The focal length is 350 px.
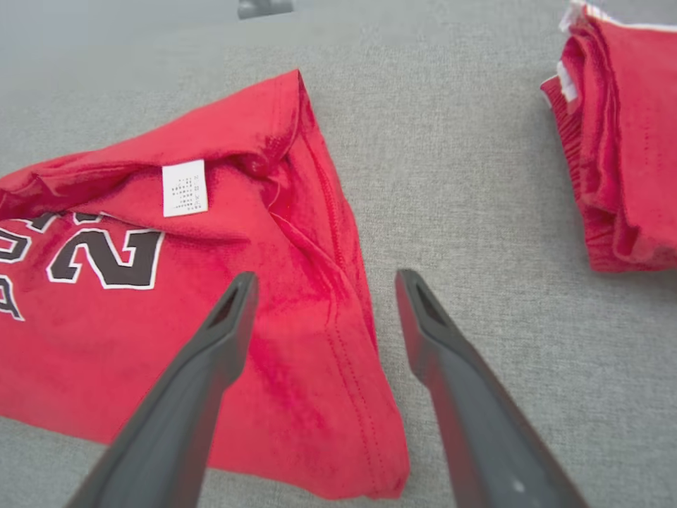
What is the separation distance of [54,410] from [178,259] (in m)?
0.104

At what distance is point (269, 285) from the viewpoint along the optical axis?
0.173 meters

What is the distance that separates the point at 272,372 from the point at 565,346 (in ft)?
0.430

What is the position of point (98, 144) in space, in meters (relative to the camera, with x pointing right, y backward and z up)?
(-0.208, -0.285, 0.095)

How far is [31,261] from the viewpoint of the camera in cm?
20.6

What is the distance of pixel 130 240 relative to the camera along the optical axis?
215mm

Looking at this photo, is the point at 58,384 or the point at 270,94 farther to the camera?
the point at 270,94

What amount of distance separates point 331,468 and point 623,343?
136 mm

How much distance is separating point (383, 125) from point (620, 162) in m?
0.132

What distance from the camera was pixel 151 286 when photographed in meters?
0.199

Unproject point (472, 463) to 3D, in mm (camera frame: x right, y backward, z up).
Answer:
(23, -62, -37)

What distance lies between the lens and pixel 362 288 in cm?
18.0

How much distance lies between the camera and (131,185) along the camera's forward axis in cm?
20.7

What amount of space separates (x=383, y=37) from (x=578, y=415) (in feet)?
0.928

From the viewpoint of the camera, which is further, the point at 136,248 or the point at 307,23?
the point at 307,23

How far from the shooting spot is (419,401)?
16.1 centimetres

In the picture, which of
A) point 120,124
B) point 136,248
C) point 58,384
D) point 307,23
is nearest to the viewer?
point 58,384

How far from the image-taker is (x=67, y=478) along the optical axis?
0.180 meters

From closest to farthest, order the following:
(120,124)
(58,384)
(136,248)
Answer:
(58,384)
(136,248)
(120,124)

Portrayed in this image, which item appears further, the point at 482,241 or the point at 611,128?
the point at 482,241

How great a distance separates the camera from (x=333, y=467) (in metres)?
0.144

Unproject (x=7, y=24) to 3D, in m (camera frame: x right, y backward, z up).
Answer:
(-0.728, -0.681, 0.508)

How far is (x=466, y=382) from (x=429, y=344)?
0.013 m
